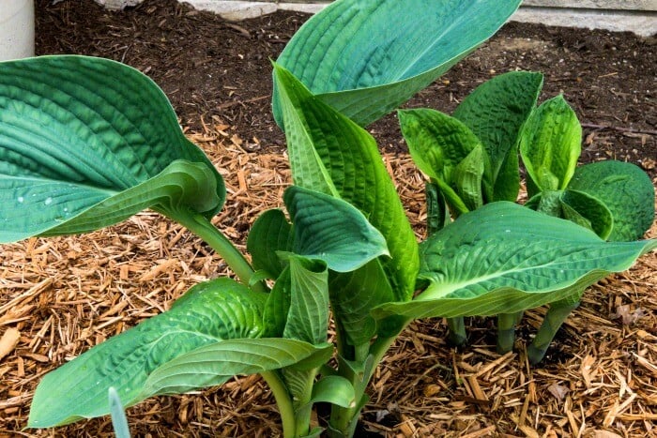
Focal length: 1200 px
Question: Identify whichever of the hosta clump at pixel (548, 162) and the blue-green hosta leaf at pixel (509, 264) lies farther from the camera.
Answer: The hosta clump

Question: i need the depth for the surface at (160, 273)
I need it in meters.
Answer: 1.641 meters

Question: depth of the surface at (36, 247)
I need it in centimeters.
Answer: 168.8 centimeters

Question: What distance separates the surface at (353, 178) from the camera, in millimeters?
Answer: 1179 millimeters

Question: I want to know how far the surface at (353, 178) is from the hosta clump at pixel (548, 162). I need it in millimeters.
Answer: 346 millimeters

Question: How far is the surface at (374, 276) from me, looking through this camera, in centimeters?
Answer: 115.1 centimeters

